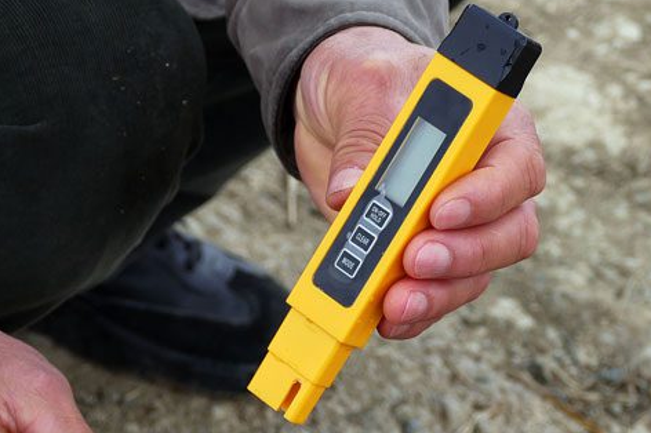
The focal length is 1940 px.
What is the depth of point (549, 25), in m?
1.24
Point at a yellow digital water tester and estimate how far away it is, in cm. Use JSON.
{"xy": [395, 204], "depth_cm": 59.3}
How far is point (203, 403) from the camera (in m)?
0.95
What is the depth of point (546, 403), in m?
0.96
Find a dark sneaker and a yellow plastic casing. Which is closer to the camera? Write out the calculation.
Dark sneaker: pixel (175, 315), depth ≈ 96.3 cm
Yellow plastic casing: pixel (353, 324), depth ≈ 59.9 cm
Compare the depths: 59.9 < 96.3
Closer: yellow plastic casing
